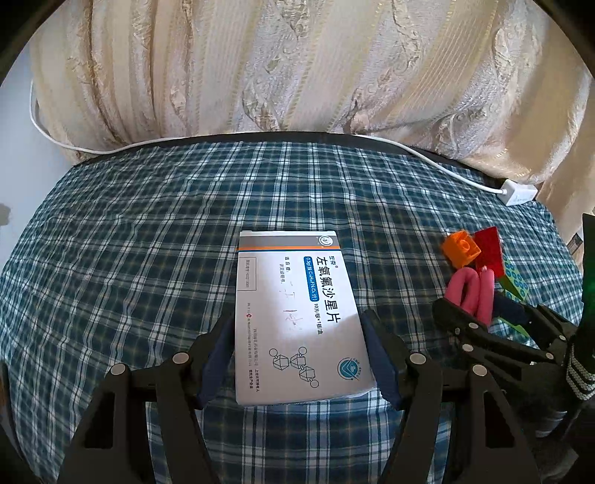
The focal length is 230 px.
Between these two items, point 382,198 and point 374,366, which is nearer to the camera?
point 374,366

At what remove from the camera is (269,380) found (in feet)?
0.283

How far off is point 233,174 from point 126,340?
0.714 ft

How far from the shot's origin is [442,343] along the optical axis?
14.4 cm

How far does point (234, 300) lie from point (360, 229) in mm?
133

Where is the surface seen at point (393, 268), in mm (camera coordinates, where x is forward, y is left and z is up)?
(187, -83, -15)

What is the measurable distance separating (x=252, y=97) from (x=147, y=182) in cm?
20.4

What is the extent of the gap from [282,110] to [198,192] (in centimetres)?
20.3

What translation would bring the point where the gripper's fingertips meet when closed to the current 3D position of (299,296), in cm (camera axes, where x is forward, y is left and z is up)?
(-1.5, -0.1, 1.2)

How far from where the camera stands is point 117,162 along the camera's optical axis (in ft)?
0.956

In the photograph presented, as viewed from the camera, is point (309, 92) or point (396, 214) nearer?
point (396, 214)

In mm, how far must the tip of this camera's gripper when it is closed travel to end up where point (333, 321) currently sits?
28

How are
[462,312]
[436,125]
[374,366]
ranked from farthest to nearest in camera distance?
[436,125] → [462,312] → [374,366]

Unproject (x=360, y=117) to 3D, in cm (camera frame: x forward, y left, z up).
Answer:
(31.9, -10.2, 22.1)

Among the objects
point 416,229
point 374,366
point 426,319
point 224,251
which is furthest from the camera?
point 416,229

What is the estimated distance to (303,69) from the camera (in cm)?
25.9

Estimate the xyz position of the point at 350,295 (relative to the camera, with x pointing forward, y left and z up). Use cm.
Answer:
(11.9, -2.8, -2.3)

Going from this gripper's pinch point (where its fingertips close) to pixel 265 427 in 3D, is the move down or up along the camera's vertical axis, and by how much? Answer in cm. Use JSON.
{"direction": "down", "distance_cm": 7.0}

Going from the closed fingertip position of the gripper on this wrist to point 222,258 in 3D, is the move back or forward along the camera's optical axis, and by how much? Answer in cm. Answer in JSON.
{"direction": "forward", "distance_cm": 5.5}

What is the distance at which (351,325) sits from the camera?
0.354ft

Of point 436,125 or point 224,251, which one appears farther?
point 436,125

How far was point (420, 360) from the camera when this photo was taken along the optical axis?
0.072m

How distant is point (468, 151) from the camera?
0.292 m

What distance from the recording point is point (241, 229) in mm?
206

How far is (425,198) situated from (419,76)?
0.662 feet

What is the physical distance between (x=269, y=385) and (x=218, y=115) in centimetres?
38.7

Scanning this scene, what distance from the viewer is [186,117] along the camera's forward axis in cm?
31.5
